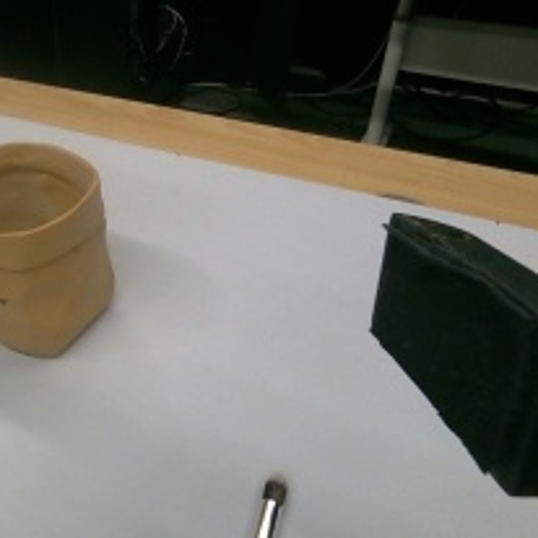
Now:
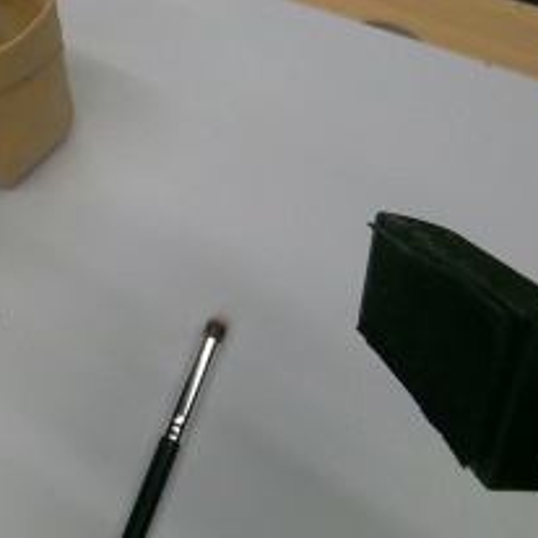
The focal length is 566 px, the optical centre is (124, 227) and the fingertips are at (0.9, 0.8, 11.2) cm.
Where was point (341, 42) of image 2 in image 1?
[352, 211]
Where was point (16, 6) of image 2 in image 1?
[62, 192]
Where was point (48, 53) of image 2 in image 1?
[93, 226]
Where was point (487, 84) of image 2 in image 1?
[500, 238]
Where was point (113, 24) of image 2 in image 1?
[145, 209]
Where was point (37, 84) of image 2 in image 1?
[83, 254]
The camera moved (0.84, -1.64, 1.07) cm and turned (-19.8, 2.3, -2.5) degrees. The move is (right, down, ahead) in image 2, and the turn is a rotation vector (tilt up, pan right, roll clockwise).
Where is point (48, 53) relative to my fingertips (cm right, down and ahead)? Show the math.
In image 1: (93, 226)
Lens distortion: small
Corrected for the turn = (93, 226) rotated by (19.8, -2.3, 2.5) degrees = (72, 20)
Parallax in y = 20 - 53 = -33 px
Pixels from centre = 20 - 227 = -207 px
Depth = (focal length * move down - pixels from centre * move ahead) / parallax = (566 * (-1.64) - (-207) * 1.07) / (-33) = (-928.24 - (-221.49)) / (-33) = -706.75 / (-33) = 21.4 cm
Right of the camera = (x - centre x) * depth / focal length = (48 - 124) * 21.4 / 566 = -2.9 cm
Down from the camera = (y - centre y) * depth / focal length = (53 - 227) * 21.4 / 566 = -6.6 cm
From the fingertips = (right, down, depth) - fingertips = (-2.9, -6.6, 21.4) - (0.9, 0.8, 11.2) = (-3.8, -7.4, 10.2) cm
Between the fingers? no
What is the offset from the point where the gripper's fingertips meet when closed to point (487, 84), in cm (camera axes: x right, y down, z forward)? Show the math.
In image 1: (500, 238)
Lens distortion: small, but the shift is too small to rely on once the turn is undone
Estimated depth ≈ 28.9 cm
Right of the camera ≈ 18.7 cm
Down from the camera ≈ -7.4 cm
From the fingertips = (right, down, depth) - fingertips = (18.7, -7.4, 28.9) - (0.9, 0.8, 11.2) = (17.8, -8.2, 17.7) cm
Between the fingers? no
